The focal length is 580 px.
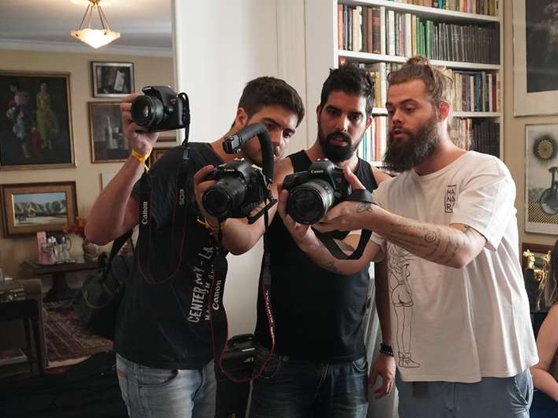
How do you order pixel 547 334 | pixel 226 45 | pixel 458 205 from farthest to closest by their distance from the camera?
pixel 226 45 > pixel 547 334 > pixel 458 205

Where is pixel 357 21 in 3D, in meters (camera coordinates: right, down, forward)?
(0.35, -0.84, 2.60)

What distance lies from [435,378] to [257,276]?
1256 millimetres

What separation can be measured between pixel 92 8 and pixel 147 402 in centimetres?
421

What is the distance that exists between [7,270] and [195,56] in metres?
4.45

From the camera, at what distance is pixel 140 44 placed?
6036 mm

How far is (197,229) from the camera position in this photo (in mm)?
1323

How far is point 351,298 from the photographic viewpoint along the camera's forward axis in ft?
5.15

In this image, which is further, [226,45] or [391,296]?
[226,45]

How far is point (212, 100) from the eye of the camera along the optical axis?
7.66ft

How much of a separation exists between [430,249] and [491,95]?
7.27ft

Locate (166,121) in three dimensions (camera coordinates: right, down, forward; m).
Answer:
(-0.25, -0.20, 1.29)

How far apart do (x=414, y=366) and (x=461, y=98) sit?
2002mm

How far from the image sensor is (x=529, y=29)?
2.95 meters

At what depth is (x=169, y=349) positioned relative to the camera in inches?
50.2

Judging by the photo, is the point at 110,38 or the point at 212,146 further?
the point at 110,38

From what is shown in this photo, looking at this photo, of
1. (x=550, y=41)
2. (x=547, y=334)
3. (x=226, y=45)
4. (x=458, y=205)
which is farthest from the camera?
(x=550, y=41)

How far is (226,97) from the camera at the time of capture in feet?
7.76

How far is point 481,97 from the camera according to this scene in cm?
309

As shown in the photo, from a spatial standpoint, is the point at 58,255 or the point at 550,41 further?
the point at 58,255

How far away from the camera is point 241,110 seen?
151 cm

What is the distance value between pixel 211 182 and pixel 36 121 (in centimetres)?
532

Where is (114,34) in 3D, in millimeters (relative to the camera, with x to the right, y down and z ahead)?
(-1173, -1249, 4117)
